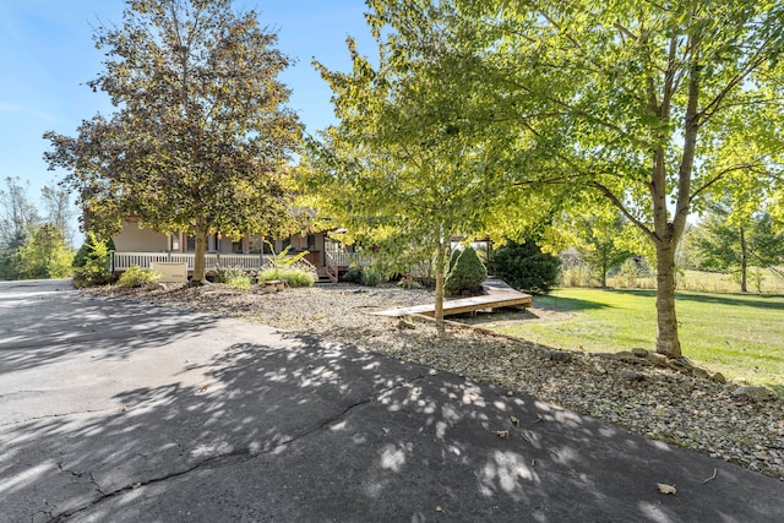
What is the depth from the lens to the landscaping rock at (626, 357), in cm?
523.8
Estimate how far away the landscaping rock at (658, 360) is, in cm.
504.7
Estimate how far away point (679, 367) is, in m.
4.93
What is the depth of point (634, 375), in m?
4.31
